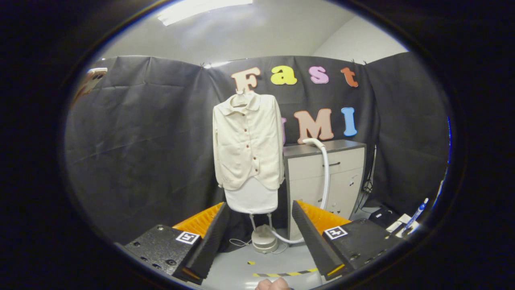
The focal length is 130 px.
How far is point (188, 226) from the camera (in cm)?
8.4
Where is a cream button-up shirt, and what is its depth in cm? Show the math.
Location: (247, 126)
Edge pixels: (213, 142), (282, 140)
Apparent size = √((282 − 213)² + (142 − 140)²) = 69 px
Actual size ≈ 42.0 cm
Depth = focal length × actual size / apparent size = 130 × 42.0 / 69 = 79.1 cm
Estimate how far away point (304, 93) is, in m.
1.004
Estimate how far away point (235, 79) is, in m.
1.015
